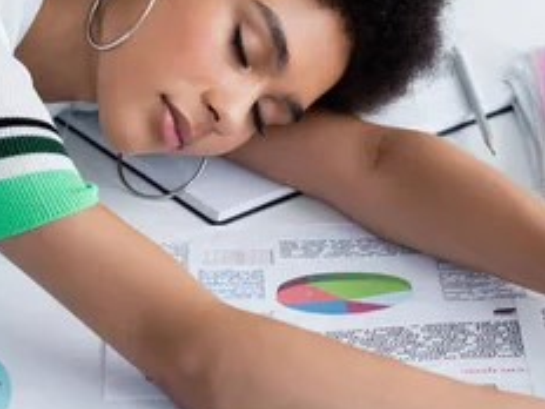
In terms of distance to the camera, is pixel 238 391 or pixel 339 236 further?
pixel 339 236

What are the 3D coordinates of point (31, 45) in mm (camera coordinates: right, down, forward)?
(-188, -124, 1332)

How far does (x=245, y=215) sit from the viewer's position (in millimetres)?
1231

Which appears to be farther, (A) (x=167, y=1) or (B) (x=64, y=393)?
(A) (x=167, y=1)

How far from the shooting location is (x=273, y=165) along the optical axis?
1270mm

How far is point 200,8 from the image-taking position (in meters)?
1.24

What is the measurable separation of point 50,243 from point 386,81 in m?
0.40

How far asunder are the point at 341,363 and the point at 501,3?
619 millimetres

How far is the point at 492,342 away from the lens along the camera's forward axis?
42.3 inches

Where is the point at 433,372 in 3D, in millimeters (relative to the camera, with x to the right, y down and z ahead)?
(96, 100, 1011)

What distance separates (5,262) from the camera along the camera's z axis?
1.14 m

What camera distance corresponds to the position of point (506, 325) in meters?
1.10

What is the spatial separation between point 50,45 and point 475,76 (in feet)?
1.14

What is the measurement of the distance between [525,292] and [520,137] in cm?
22

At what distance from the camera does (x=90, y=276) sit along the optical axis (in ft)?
3.40

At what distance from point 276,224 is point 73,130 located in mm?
217

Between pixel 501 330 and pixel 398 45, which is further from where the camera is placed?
pixel 398 45

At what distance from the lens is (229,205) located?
123 centimetres

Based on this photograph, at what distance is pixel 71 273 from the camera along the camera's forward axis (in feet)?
3.40

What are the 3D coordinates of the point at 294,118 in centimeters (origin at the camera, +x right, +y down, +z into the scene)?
(2, -7, 129)

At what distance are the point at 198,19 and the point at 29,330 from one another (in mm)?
289
